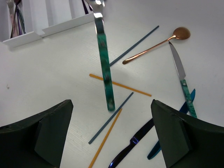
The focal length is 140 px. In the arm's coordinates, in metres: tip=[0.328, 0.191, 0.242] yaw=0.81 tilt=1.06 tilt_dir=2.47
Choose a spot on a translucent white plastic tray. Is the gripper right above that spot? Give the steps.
Translucent white plastic tray: at (59, 27)
Where the gripper would land: (126, 107)
Gap right in the image ≈ -0.204 m
Gap up in the image ≈ 0.253 m
Image right, in the arm's axes = (cos(yaw), sin(yaw)) = (cos(0.81), sin(0.81)) = (0.689, 0.724)
Image up, in the arm's axes = (-sin(yaw), cos(yaw)) = (-0.724, 0.689)
Move = gap right · image right + gap up · image up = -0.204 · (0.689, 0.724) + 0.253 · (-0.724, 0.689) = (-0.324, 0.027) m
Goal = tip + move = (0.328, 0.191) + (-0.324, 0.027) = (0.004, 0.218) m
Distance to move = √((-0.324)² + 0.027²) = 0.325 m
Lined up (within 0.02 m)? 0.325 ≥ 0.02, so no
